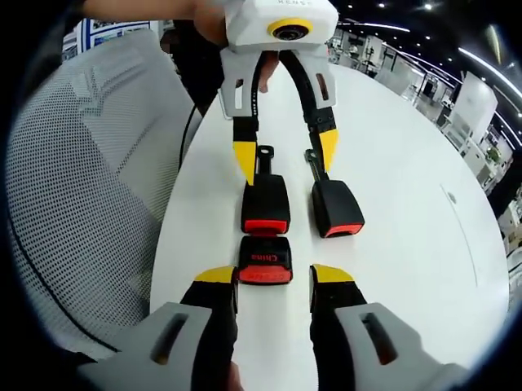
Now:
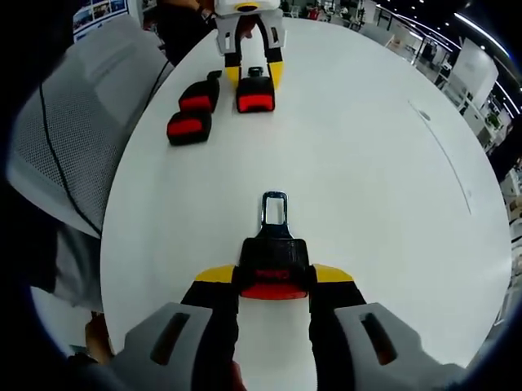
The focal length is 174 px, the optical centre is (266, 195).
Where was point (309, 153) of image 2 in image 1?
[379, 282]
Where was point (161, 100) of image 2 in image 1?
[195, 173]
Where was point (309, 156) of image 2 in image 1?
[380, 286]
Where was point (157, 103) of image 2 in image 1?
[190, 178]
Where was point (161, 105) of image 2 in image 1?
[198, 184]
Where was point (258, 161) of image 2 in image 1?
hidden
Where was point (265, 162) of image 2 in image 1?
hidden
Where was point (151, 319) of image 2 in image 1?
on the gripper
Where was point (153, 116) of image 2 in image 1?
[190, 202]
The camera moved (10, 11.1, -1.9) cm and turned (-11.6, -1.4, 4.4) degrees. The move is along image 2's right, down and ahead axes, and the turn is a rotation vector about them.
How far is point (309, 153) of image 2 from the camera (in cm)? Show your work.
Same point in image 1: (379, 282)
Lens distortion: too large to triangulate
Depth ~ 19.2 cm
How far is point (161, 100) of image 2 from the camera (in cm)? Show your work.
Same point in image 1: (195, 173)
Lens distortion: too large to triangulate
Depth ~ 25.3 cm
